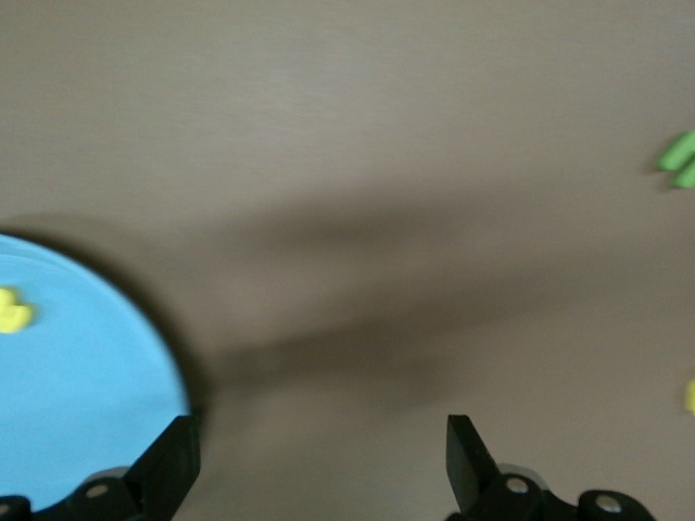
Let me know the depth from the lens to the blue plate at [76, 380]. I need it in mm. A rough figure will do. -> 228 mm
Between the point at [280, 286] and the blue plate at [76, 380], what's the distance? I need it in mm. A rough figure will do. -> 123 mm
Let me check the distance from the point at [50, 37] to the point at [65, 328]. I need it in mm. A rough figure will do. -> 142 mm
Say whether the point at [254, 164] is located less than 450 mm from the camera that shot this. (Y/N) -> Y
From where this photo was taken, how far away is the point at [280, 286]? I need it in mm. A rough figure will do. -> 229 mm
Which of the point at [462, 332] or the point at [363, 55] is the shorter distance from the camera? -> the point at [363, 55]
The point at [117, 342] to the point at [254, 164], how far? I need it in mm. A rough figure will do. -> 119 mm
